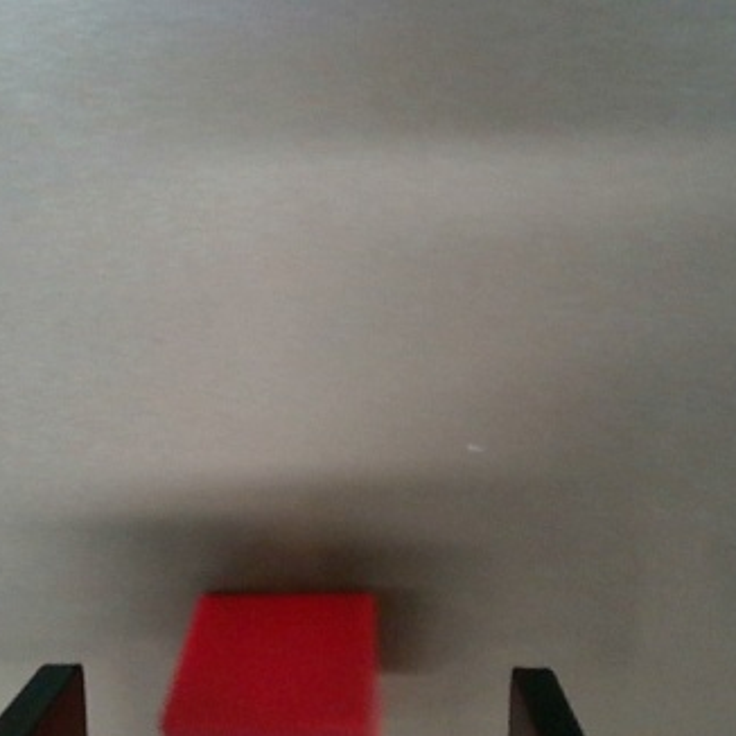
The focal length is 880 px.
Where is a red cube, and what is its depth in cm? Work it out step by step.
Location: (272, 716)
Endpoints: (163, 729), (378, 729)
Size in the image = 378 − 163 = 215 px
True size ≈ 3.5 cm
Depth = focal length × true size / size in the image = 880 × 3.5 / 215 = 14.3 cm
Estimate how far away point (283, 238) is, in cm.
14.2
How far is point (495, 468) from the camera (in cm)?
15.7
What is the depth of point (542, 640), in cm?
17.2
